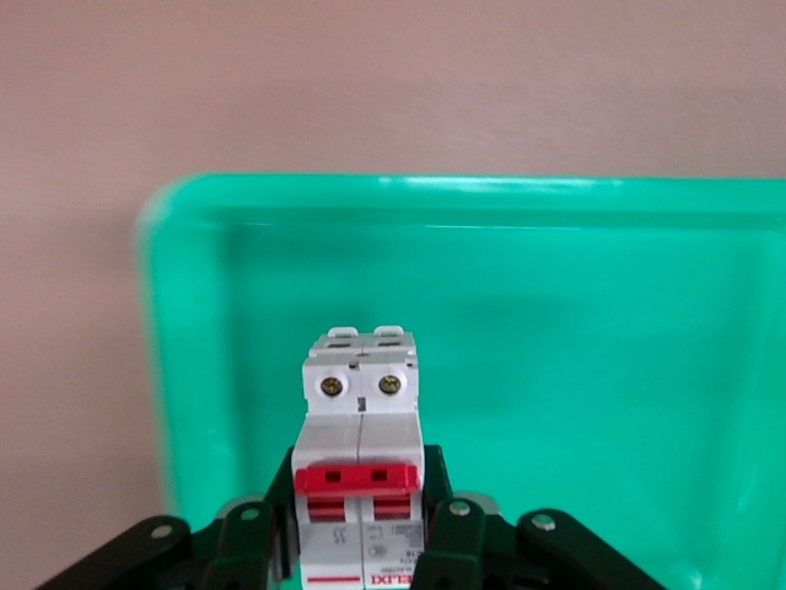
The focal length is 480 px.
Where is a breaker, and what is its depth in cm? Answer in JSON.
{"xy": [361, 473], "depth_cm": 12.8}
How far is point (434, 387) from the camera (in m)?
0.256
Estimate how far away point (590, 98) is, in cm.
21.9
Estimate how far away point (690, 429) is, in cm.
25.7
